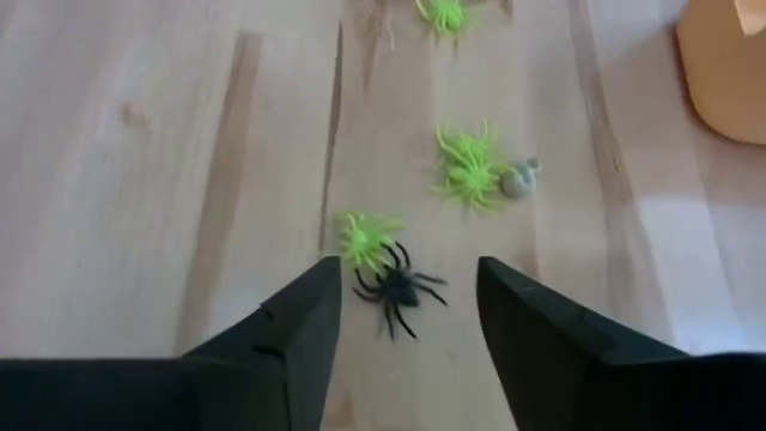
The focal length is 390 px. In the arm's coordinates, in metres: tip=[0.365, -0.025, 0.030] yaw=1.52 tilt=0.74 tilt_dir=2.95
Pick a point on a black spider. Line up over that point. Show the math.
Black spider: at (394, 289)
Spot straight below the gripper: (396, 297)
Gap right in the image ≈ -0.001 m
Gap up in the image ≈ 0.003 m
Image right, in the arm's axes = (cos(yaw), sin(yaw)) = (cos(1.52), sin(1.52)) = (0.051, 0.999)
Image up, in the arm's axes = (-sin(yaw), cos(yaw)) = (-0.999, 0.051)
Move = gap right × image right + gap up × image up = -0.001 × (0.051, 0.999) + 0.003 × (-0.999, 0.051) = (-0.003, -0.001) m
Goal = tip + move = (0.365, -0.025) + (-0.003, -0.001) = (0.362, -0.026) m
Length of the move = √((-0.003)² + (-0.001)²) = 0.003 m
Lined up already (within 0.02 m)? 0.003 < 0.02, so yes
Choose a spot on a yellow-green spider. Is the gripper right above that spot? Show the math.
Yellow-green spider: at (366, 236)
Spot straight below the gripper: (396, 297)
Gap right in the image ≈ -0.011 m
Gap up in the image ≈ 0.021 m
Image right, in the arm's axes = (cos(yaw), sin(yaw)) = (cos(1.52), sin(1.52)) = (0.051, 0.999)
Image up, in the arm's axes = (-sin(yaw), cos(yaw)) = (-0.999, 0.051)
Move = gap right × image right + gap up × image up = -0.011 × (0.051, 0.999) + 0.021 × (-0.999, 0.051) = (-0.022, -0.010) m
Goal = tip + move = (0.365, -0.025) + (-0.022, -0.010) = (0.343, -0.035) m
Length of the move = √((-0.022)² + (-0.010)²) = 0.024 m
Lined up (within 0.02 m)? 0.024 ≥ 0.02, so no
